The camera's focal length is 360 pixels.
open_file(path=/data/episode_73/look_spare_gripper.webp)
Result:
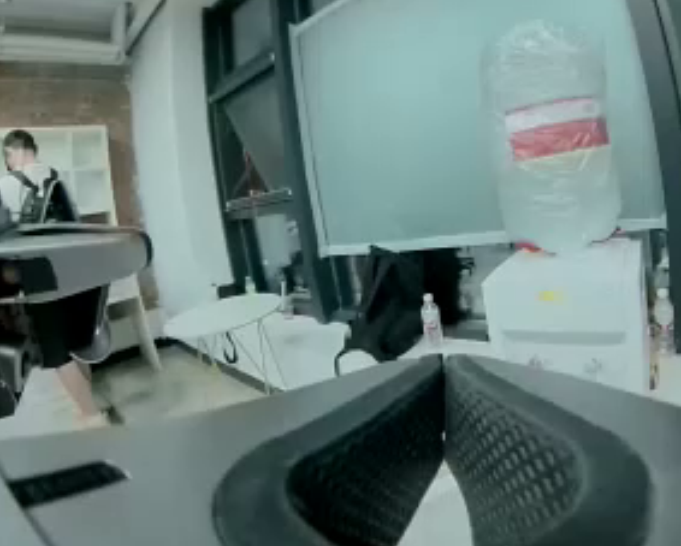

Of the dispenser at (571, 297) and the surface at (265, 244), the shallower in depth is the dispenser at (571, 297).
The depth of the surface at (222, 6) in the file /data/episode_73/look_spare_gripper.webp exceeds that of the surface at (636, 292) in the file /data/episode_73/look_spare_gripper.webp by 2.0 metres.
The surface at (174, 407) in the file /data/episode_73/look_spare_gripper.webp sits 2.4 metres from the camera.
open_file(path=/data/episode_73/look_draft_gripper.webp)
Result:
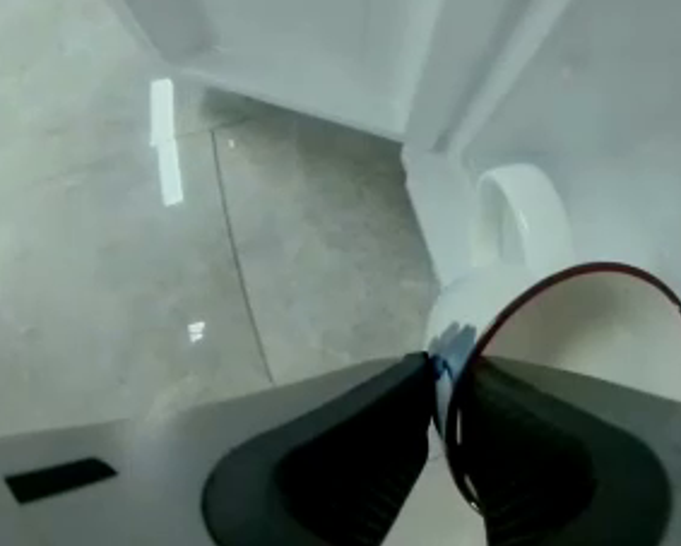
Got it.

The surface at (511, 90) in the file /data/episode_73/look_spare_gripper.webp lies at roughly 0.6 metres from the camera.
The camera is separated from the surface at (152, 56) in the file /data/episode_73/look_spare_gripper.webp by 2.7 metres.
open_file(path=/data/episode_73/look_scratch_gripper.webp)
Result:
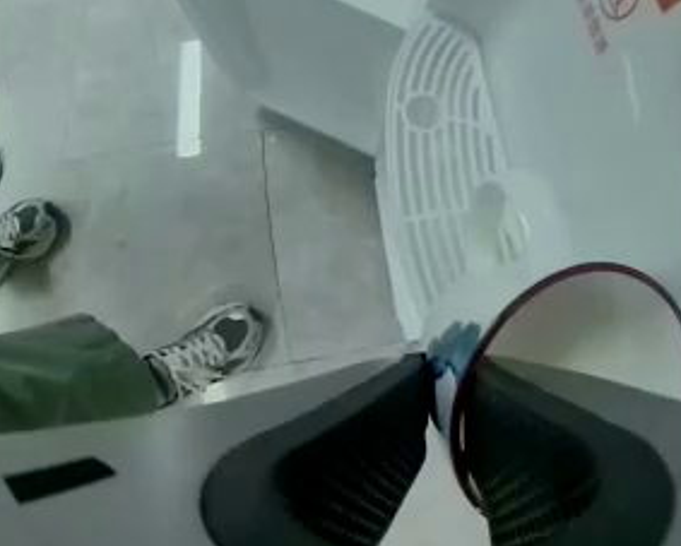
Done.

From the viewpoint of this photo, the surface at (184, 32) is 0.7 metres away.
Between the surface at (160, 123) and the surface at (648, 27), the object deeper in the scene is the surface at (160, 123).
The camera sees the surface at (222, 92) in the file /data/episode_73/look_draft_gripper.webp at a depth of 0.4 metres.
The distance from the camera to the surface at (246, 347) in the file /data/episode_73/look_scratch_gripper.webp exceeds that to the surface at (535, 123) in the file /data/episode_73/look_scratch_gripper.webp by 0.5 metres.
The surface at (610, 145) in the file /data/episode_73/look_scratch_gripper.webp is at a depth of 0.1 metres.
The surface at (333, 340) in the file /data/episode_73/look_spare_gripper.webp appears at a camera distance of 2.0 metres.
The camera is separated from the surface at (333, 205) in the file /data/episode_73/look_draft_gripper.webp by 0.4 metres.
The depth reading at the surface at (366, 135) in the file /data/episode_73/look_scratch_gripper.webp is 0.5 metres.
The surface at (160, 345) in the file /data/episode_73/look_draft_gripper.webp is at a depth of 0.4 metres.
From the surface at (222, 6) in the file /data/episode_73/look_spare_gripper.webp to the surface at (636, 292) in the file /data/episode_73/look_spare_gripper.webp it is 3.3 metres.
